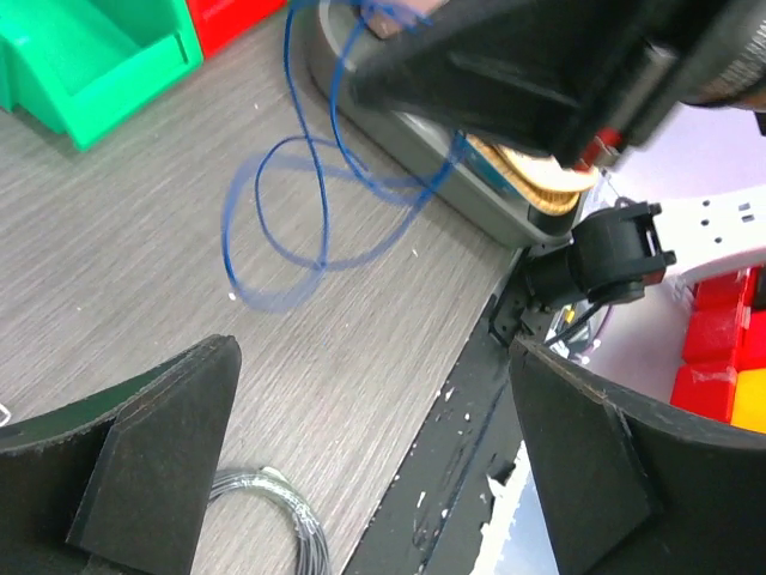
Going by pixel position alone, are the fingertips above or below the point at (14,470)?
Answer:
In the image, the fingertips are above the point at (14,470).
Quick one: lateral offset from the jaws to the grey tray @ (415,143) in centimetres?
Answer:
Seen from the wrist camera, the grey tray is offset from the fingertips by 3.5cm to the right.
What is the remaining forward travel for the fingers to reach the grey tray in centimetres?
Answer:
For the fingertips to be even with the grey tray, the arm must advance 30.1cm.
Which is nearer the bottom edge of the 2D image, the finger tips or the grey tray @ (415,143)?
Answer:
The finger tips are nearer the bottom of the 2D image than the grey tray @ (415,143).
